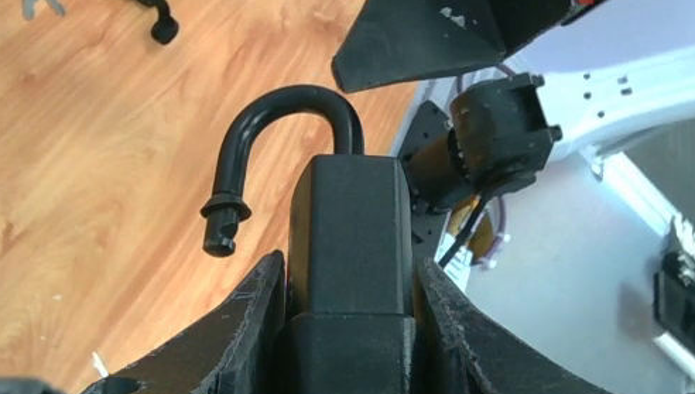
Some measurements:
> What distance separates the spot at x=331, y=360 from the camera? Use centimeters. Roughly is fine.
11
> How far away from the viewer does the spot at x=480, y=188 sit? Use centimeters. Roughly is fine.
52
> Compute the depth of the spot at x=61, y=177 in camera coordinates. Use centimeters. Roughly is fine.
39
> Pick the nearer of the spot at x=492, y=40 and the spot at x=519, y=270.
spot at x=492, y=40
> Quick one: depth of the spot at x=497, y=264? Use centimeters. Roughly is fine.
62
